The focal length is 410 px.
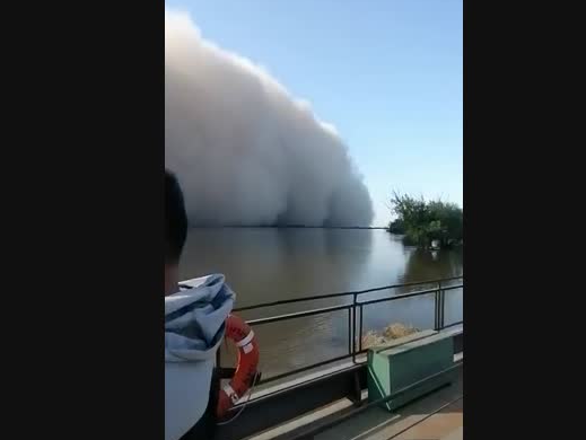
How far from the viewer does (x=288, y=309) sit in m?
5.03

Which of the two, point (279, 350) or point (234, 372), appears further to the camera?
point (279, 350)

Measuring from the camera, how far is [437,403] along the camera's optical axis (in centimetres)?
316

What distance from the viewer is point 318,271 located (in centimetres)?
1166

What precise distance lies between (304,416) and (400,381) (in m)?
0.80

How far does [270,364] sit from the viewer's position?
3800 mm

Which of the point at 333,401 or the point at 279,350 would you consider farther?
the point at 279,350

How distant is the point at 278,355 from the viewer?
4.15 metres

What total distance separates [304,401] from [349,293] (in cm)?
87

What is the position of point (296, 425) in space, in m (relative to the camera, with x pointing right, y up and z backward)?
(0.02, -1.43, -2.85)

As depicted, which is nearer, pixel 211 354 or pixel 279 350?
pixel 211 354

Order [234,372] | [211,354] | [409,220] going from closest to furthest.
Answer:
[211,354] → [234,372] → [409,220]

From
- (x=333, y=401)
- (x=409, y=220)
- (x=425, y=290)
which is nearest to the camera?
(x=333, y=401)

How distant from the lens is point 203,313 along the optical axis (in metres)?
1.08

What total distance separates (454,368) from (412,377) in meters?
0.41

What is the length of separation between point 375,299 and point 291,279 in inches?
255

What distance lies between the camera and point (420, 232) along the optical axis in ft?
63.4

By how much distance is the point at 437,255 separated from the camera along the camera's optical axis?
1735cm

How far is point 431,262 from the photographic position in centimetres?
1569

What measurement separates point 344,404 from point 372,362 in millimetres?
386

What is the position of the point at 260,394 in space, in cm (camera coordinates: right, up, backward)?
(-23, -121, -285)

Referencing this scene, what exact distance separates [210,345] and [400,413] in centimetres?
254

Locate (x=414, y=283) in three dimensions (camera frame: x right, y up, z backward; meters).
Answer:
(1.14, -0.60, -3.82)
